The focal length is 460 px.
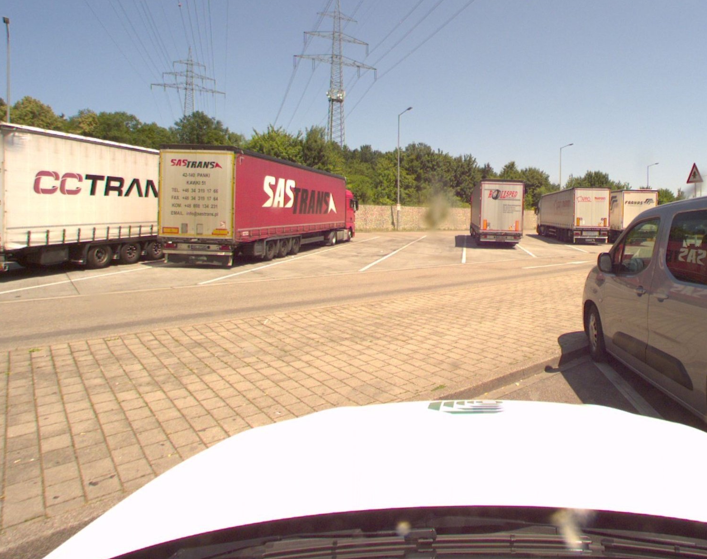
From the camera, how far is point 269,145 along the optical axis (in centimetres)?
4348

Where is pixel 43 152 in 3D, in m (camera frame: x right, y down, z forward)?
(-8.14, -3.52, 14.49)

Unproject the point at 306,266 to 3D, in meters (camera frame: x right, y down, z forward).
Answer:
(-1.50, -0.53, 17.66)

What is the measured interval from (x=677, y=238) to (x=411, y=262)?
51.2 feet

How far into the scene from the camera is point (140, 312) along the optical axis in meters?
9.31

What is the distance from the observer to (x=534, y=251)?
959 inches

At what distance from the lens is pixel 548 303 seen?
7.82m

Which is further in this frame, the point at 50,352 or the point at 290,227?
the point at 290,227

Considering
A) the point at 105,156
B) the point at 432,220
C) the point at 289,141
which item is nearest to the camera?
the point at 105,156

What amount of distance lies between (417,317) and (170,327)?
3323 mm

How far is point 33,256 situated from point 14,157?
8.96 ft

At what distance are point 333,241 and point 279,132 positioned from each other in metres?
22.5

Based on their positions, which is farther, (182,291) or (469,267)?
(469,267)

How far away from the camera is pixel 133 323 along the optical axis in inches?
320

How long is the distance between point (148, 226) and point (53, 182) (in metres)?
4.02

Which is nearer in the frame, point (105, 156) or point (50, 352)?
point (50, 352)

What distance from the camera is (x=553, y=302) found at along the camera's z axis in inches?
306

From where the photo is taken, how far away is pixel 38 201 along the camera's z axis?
14.6 metres

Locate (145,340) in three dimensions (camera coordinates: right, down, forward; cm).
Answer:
(-235, 67, 633)

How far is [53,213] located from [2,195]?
4.69 ft

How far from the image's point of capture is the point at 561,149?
61.5m

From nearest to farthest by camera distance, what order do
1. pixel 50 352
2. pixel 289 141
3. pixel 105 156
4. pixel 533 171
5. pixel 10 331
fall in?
pixel 50 352, pixel 10 331, pixel 105 156, pixel 289 141, pixel 533 171

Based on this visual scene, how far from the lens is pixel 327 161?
153 ft
